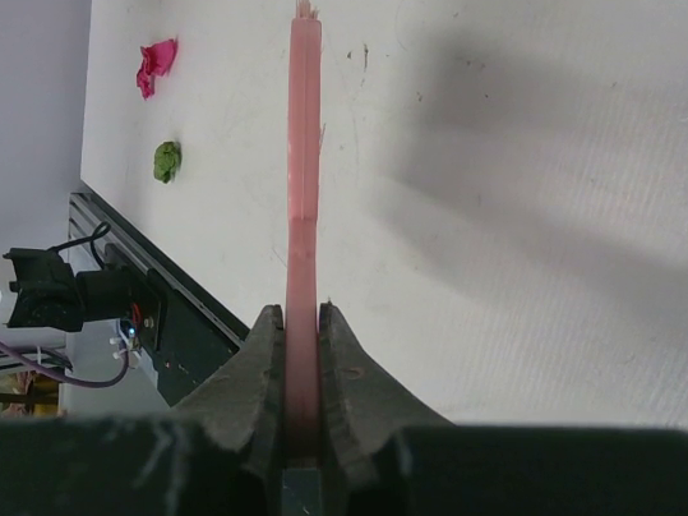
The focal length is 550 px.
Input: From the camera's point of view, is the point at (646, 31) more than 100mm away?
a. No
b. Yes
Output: b
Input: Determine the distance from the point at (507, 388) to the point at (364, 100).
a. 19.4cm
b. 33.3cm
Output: a
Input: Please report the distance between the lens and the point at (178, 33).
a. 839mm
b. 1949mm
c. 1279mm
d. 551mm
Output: d
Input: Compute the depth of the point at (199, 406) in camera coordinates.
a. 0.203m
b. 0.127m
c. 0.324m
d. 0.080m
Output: d
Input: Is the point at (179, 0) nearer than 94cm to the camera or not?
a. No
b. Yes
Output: b
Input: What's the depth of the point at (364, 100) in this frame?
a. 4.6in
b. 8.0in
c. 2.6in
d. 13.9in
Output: d
